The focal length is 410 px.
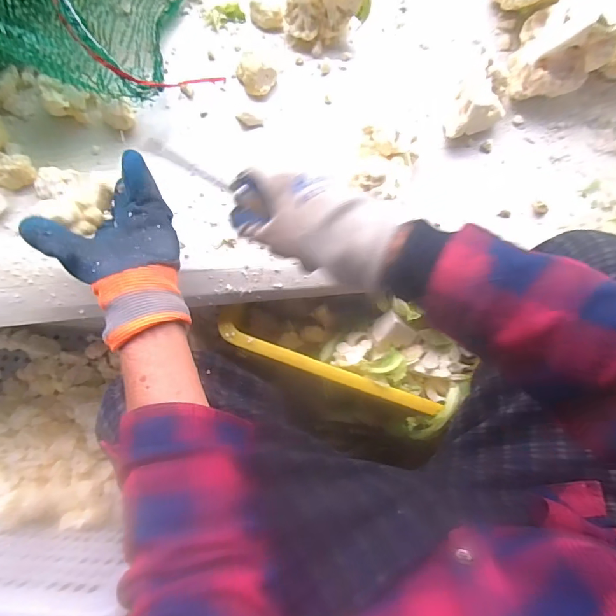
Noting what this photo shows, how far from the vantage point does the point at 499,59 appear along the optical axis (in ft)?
1.76

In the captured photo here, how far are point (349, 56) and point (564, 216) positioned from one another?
1.079 feet

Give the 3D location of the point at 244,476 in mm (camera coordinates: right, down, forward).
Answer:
(-50, 132, 321)

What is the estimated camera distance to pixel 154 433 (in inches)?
12.40

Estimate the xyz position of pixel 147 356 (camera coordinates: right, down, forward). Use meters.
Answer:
(-0.131, 0.039, 0.335)

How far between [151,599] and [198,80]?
0.53 m

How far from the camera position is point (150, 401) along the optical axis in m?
0.33

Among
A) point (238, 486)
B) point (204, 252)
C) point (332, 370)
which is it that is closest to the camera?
point (238, 486)

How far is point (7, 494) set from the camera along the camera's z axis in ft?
2.28

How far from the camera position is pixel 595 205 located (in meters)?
0.52

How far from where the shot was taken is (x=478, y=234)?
285mm

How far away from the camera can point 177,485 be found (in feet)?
0.98

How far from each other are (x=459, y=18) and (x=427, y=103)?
15.0 cm

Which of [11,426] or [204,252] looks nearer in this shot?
[204,252]

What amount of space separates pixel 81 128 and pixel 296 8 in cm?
29.2

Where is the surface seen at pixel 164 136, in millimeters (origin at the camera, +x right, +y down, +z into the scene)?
(-173, -207, 497)

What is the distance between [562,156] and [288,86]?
0.35m

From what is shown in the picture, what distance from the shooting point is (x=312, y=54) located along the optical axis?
20.47 inches

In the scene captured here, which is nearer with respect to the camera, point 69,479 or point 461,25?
point 461,25

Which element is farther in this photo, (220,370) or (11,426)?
(11,426)

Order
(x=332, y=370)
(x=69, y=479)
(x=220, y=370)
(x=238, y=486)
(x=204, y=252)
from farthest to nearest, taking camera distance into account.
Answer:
1. (x=69, y=479)
2. (x=332, y=370)
3. (x=204, y=252)
4. (x=220, y=370)
5. (x=238, y=486)

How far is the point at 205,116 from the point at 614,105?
0.51 metres

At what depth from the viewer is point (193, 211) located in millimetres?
488
